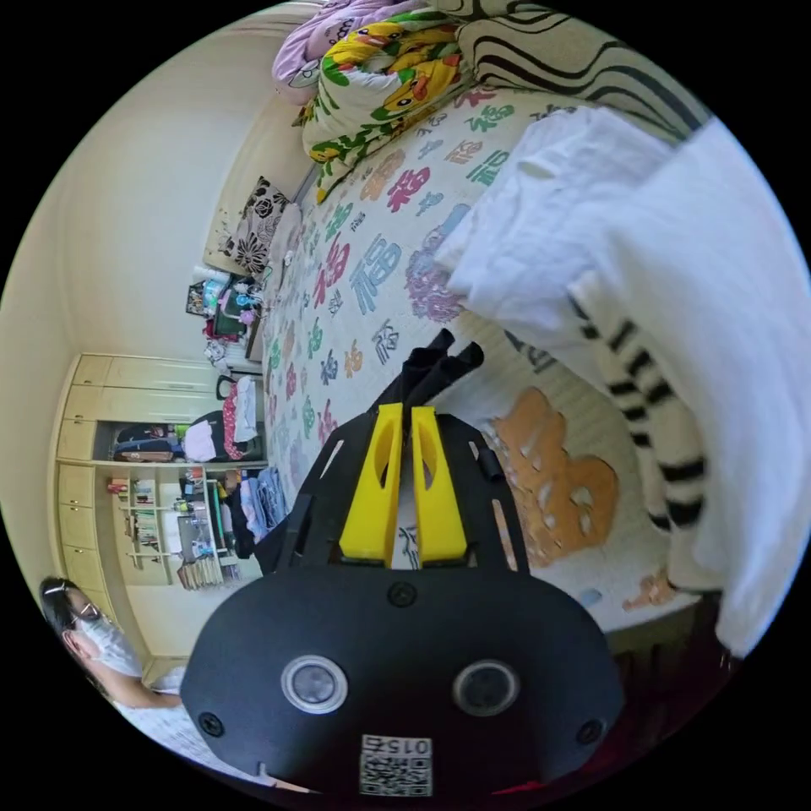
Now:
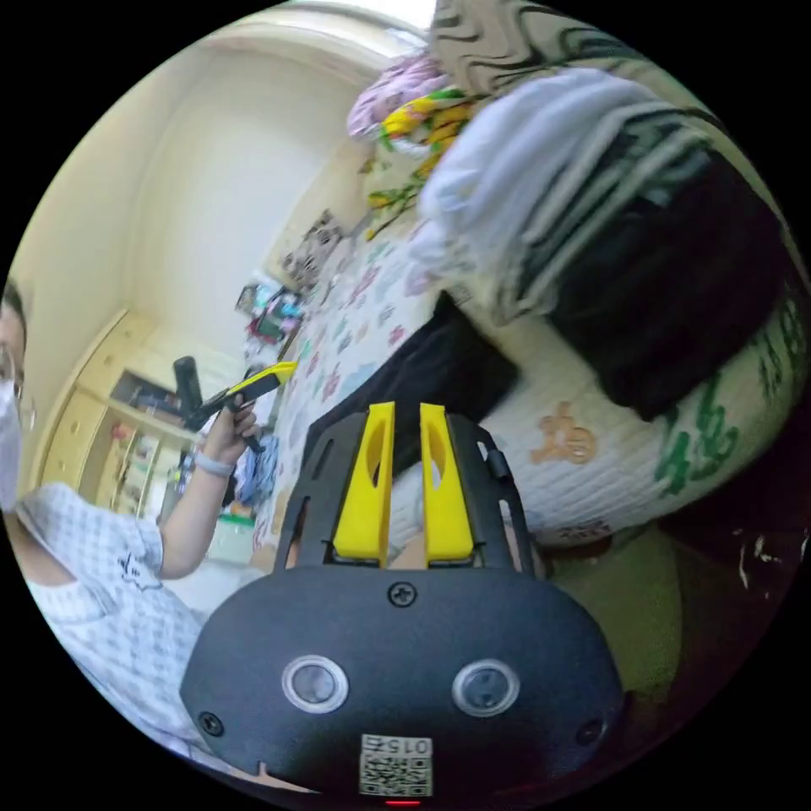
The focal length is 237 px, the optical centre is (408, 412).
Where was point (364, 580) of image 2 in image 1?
on the gripper
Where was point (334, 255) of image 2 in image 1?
[280, 227]
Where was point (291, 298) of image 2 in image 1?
[242, 287]
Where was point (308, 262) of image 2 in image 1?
[252, 241]
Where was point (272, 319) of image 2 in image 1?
[228, 314]
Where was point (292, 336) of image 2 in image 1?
[255, 329]
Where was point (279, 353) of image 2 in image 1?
[245, 350]
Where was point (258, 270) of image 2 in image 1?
[200, 265]
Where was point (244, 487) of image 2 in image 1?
[263, 536]
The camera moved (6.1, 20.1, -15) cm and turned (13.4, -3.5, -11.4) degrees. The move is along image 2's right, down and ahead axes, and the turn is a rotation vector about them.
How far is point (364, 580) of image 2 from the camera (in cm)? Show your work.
Match in image 1: it moves with the camera, so can't triangulate
Estimated depth ≈ 4.7 cm
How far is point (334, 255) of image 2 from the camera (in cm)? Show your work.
Match in image 1: (280, 227)
Lens distortion: too large to triangulate
Estimated depth ≈ 145.7 cm
